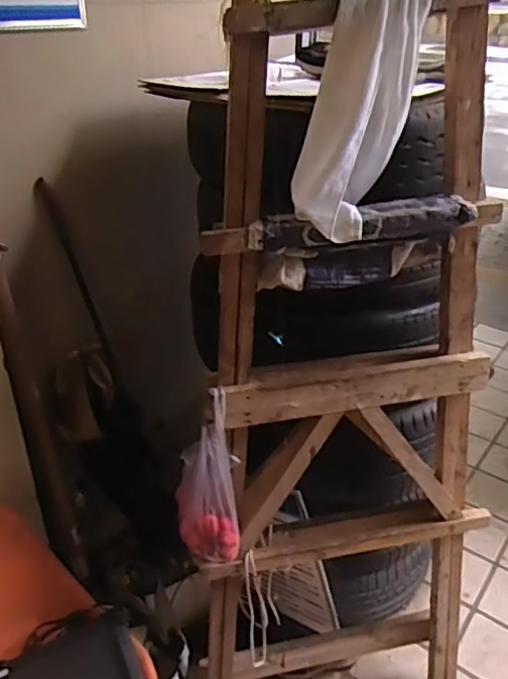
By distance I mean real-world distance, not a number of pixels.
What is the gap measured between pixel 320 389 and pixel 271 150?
462 millimetres

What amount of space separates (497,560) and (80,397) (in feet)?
4.874

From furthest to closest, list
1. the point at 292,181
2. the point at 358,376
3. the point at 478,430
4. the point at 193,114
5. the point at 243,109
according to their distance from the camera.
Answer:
1. the point at 478,430
2. the point at 193,114
3. the point at 358,376
4. the point at 292,181
5. the point at 243,109

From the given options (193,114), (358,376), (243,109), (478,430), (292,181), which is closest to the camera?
(243,109)

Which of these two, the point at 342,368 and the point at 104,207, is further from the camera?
the point at 104,207

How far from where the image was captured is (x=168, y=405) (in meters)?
1.715

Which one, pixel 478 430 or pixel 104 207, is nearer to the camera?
pixel 104 207

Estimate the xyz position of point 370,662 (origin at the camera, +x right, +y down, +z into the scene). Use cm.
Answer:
(32.5, 90.4, 168.0)

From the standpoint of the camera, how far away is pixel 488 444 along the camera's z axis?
2.600 meters

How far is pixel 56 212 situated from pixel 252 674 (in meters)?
1.227

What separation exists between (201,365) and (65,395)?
0.412 metres

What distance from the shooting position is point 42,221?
51.32 inches

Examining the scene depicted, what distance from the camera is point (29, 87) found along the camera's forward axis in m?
1.159

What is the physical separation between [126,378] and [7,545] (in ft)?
1.786

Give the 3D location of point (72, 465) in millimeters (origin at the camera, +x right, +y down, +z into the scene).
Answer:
(-494, 341, 1582)

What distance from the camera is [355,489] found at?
1.463 metres

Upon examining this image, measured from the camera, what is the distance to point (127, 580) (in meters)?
1.618

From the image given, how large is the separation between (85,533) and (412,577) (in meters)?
0.978

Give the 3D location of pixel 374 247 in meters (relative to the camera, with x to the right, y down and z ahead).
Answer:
(0.226, -0.173, 1.122)

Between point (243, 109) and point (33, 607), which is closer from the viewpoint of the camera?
point (243, 109)

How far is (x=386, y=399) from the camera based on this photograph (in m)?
1.219

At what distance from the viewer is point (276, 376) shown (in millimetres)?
1187

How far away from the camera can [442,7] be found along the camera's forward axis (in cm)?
98.2
